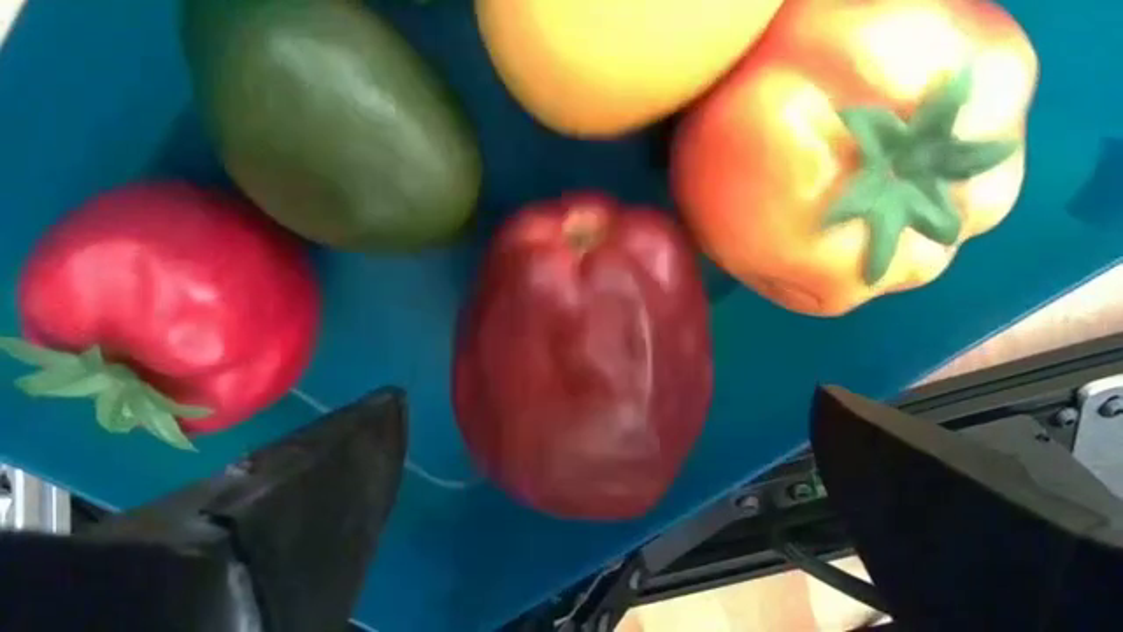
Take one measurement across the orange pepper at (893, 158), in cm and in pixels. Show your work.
Actual size ≈ 7.6 cm
Opposite edges: (672, 158), (1023, 158)
Size in the image = 1023 - 672 = 351 px
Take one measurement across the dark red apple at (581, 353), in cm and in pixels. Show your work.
Actual size ≈ 8.7 cm
Opposite edges: (581, 192), (581, 518)
Size in the image = 518 - 192 = 326 px
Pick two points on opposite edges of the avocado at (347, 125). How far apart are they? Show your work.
Actual size ≈ 5.9 cm
Opposite edges: (204, 125), (469, 125)
Size in the image = 469 - 204 = 265 px
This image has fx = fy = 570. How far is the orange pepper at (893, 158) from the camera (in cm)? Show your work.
Distance from the camera = focal length × actual size / size in the image = 570 × 7.6 / 351 = 12.3 cm
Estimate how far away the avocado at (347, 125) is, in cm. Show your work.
Distance from the camera = focal length × actual size / size in the image = 570 × 5.9 / 265 = 12.7 cm
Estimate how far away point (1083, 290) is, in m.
0.208
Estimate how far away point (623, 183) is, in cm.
17.0
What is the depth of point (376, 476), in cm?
9.3
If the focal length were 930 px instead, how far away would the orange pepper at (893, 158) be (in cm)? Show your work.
Distance from the camera = focal length × actual size / size in the image = 930 × 7.6 / 351 = 20.1 cm
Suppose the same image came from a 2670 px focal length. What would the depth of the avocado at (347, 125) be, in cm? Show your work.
Distance from the camera = focal length × actual size / size in the image = 2670 × 5.9 / 265 = 59.4 cm
